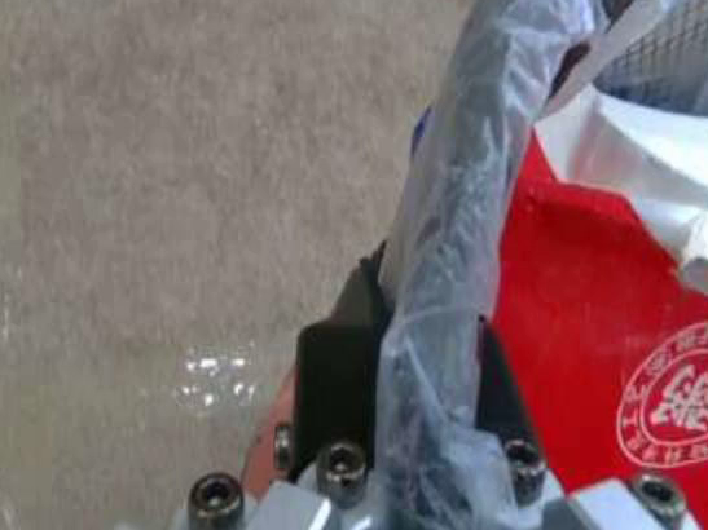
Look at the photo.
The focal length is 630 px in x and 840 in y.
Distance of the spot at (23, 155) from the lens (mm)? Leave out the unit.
488

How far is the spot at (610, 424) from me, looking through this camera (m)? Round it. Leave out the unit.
0.16

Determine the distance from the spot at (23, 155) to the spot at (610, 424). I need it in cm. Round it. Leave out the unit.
47

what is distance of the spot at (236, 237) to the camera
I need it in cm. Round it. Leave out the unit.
54

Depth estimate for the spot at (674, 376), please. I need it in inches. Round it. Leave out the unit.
6

